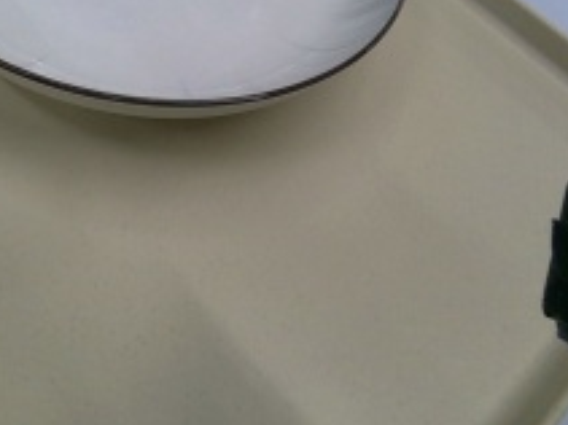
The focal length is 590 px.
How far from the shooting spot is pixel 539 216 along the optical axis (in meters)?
0.208

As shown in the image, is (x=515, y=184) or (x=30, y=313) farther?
(x=515, y=184)

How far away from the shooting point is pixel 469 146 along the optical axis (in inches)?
8.48

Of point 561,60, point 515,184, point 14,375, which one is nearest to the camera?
point 14,375

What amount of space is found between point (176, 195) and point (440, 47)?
0.128 meters

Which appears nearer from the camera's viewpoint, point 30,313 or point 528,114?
point 30,313

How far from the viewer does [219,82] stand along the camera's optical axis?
0.627 ft

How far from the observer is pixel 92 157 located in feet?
0.572

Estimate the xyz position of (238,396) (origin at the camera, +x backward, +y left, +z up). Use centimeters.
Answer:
(-15.4, 1.2, -4.7)

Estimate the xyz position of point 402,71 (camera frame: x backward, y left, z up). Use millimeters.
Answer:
(-226, -44, 54)

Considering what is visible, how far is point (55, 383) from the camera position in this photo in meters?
0.143

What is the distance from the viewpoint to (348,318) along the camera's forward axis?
172mm

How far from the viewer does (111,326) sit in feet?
0.502

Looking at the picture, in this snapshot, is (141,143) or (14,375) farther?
(141,143)

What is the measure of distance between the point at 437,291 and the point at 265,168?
0.064 meters

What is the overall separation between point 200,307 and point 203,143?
0.055 m

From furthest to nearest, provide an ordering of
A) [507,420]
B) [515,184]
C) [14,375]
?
[515,184]
[507,420]
[14,375]

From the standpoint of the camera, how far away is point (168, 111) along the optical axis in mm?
154

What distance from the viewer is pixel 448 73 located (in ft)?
0.758

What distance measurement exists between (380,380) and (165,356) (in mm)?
59

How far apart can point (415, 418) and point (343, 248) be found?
0.050 meters

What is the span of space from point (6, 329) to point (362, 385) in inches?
3.73

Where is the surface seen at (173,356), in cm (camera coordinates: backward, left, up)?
(-15.4, 2.9, -3.8)
